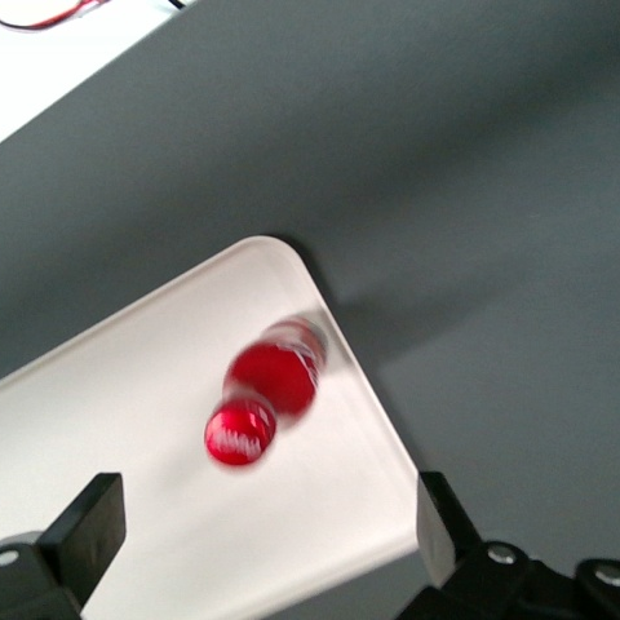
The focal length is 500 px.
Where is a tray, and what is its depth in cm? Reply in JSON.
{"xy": [226, 543], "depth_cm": 39.1}
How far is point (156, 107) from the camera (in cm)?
35.9
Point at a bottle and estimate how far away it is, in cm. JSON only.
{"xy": [240, 432], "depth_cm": 23.1}
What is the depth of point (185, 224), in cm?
36.6
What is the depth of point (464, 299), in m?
0.353
